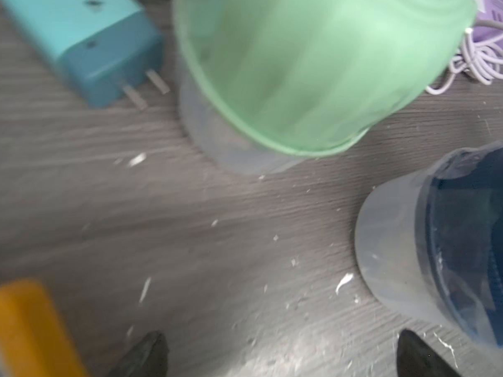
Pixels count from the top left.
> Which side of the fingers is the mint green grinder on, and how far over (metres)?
0.009 m to the right
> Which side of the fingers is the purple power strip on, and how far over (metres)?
0.211 m to the right
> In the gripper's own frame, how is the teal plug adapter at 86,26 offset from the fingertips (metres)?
0.073 m to the left; 0.093 m up; 0.061 m forward
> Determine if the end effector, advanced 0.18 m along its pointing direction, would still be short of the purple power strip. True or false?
true
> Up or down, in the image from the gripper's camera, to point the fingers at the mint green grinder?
up
